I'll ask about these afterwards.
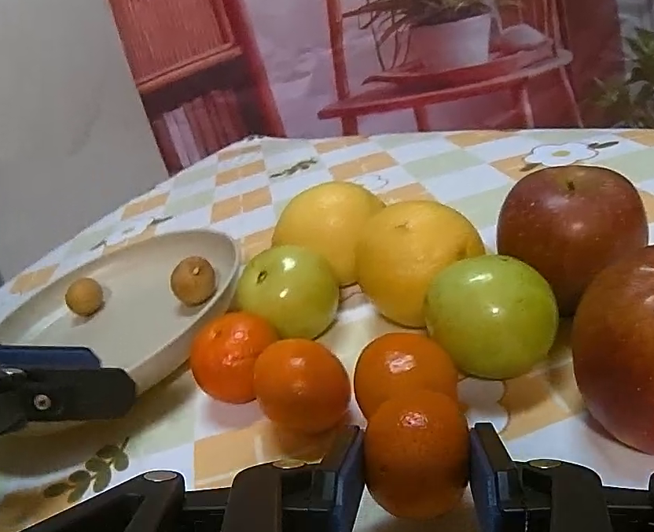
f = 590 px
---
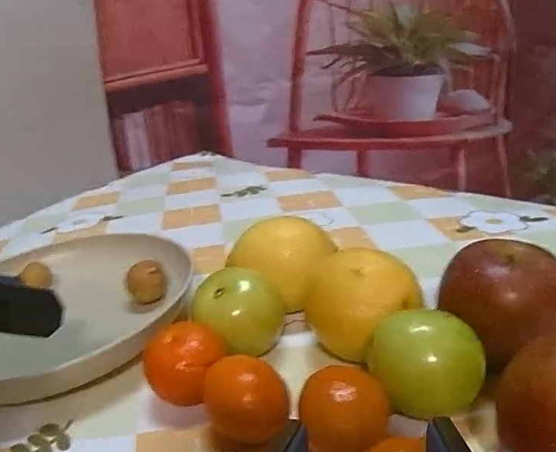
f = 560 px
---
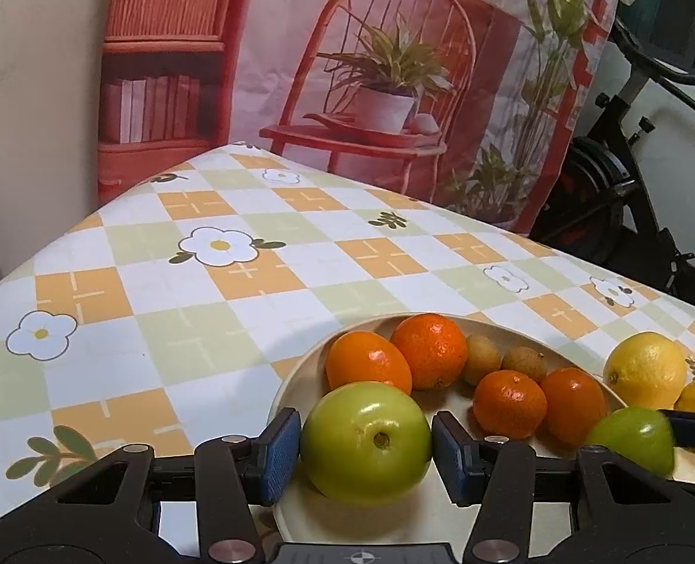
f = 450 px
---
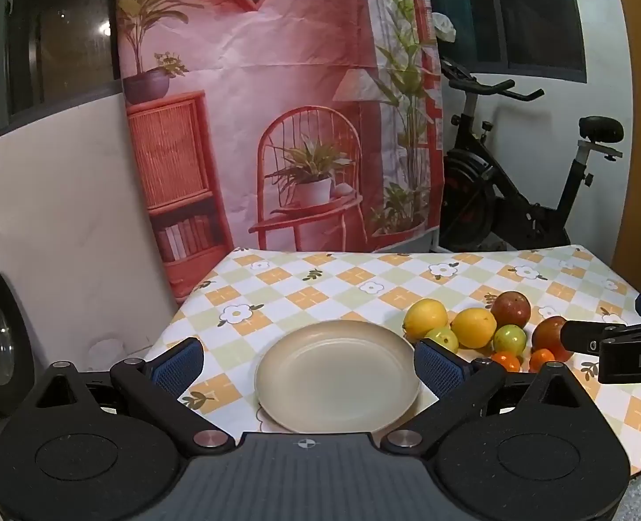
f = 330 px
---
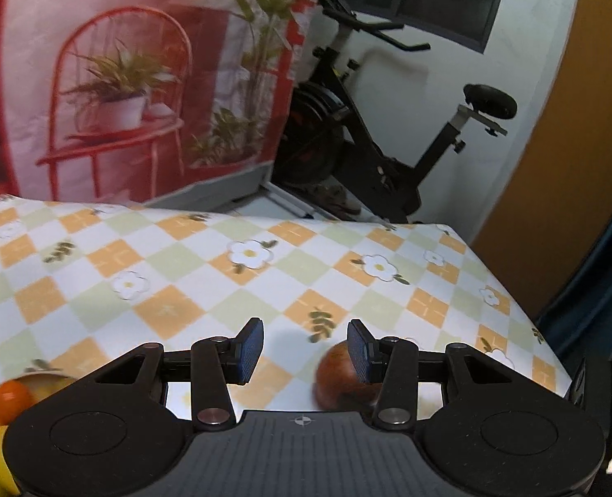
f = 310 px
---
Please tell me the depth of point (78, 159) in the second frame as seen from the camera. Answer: 50.0 inches
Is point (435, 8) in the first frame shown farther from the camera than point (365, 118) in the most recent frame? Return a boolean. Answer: false
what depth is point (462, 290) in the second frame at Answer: 9.5 inches
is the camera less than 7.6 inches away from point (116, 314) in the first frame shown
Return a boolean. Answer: false
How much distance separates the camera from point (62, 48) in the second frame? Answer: 46.8 inches
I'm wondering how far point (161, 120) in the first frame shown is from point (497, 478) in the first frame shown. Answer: 36.8 inches
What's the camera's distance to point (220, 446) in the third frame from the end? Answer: 3.8 inches
